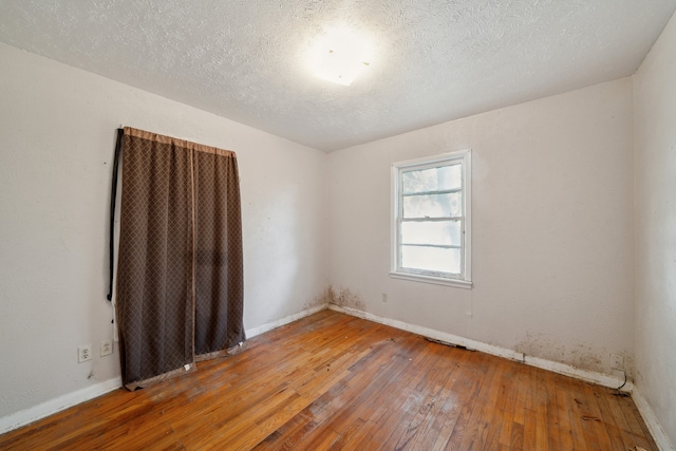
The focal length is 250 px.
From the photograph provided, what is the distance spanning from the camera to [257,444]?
153cm

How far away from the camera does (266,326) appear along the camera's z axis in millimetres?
3174

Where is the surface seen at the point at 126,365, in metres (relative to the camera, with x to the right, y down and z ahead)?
(-1.68, 1.12, 2.02)

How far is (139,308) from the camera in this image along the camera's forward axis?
207cm

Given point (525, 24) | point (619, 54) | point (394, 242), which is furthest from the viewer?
point (394, 242)

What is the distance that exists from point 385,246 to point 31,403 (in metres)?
3.32

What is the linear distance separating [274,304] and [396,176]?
2.31 meters

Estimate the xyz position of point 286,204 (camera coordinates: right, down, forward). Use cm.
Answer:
(-70, -29, 346)

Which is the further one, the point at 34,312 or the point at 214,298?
the point at 214,298

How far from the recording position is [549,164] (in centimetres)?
230

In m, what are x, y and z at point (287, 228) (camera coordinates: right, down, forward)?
(-0.69, 0.04, 3.48)

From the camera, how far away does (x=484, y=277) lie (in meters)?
2.64

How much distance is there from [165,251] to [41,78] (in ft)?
4.72

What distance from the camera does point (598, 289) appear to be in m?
2.10

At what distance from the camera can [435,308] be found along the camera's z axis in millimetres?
2965

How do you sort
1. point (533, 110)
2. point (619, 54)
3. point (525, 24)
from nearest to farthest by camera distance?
point (525, 24), point (619, 54), point (533, 110)

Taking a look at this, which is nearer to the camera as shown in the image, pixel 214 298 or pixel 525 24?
pixel 525 24

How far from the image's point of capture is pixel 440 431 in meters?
1.62

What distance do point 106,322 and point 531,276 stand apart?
369 cm

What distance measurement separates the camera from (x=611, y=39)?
1.59m

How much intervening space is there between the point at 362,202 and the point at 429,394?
7.76ft

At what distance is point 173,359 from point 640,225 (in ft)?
12.8
